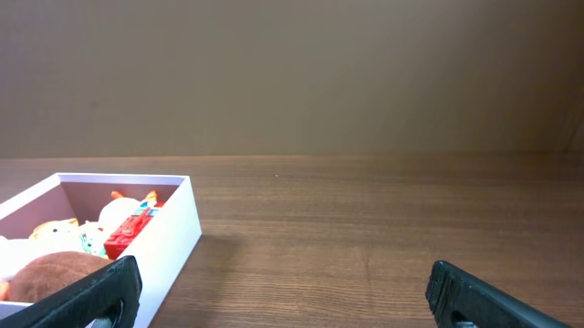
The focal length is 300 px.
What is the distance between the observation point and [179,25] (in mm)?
537

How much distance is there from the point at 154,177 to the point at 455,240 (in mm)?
393

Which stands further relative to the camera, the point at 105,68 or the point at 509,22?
the point at 105,68

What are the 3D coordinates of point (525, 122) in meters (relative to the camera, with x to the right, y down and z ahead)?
(0.465, -0.080, 0.577)

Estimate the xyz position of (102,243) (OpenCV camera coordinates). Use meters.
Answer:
(-0.206, 0.089, 0.324)

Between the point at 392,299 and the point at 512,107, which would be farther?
the point at 512,107

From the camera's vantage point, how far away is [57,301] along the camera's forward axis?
0.210 ft

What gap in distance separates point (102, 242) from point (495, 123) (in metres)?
0.687

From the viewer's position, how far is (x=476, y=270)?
1.082 feet

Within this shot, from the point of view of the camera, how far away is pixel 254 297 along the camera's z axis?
309 millimetres

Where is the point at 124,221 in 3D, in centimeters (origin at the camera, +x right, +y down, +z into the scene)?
(-17.9, 6.4, 31.9)

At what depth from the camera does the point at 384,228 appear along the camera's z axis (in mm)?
405

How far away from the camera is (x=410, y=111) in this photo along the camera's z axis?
0.582 metres

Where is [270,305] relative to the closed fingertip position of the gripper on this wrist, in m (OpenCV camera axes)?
(-0.019, 0.110, 0.205)

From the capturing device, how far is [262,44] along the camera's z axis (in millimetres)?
544

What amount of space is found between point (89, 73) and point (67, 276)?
0.496 m

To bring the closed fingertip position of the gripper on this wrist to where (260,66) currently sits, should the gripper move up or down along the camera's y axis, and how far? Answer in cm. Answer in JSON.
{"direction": "up", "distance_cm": 21.8}

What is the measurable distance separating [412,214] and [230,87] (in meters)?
0.403

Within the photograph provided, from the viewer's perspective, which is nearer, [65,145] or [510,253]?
[510,253]

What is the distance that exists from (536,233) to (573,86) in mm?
348

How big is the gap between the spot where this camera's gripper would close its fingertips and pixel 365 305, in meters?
0.240

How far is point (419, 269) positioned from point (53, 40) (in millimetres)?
739

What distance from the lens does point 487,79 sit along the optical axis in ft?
1.790

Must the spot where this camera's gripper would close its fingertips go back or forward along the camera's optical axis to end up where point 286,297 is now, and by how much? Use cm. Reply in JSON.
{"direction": "forward", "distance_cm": 21.3}

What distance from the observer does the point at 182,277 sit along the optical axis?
1.108 ft

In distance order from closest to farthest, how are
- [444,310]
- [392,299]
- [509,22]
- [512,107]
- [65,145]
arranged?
[444,310]
[392,299]
[509,22]
[512,107]
[65,145]

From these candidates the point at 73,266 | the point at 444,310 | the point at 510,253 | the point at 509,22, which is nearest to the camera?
the point at 444,310
